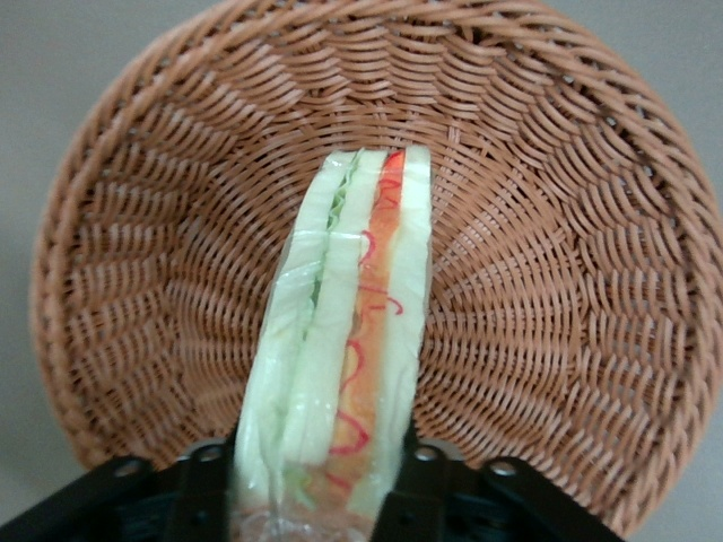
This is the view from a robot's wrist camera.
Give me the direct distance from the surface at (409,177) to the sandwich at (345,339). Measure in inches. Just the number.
3.1

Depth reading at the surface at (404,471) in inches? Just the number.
4.3

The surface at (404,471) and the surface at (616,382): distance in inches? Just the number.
5.9

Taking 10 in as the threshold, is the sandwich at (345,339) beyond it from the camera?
no

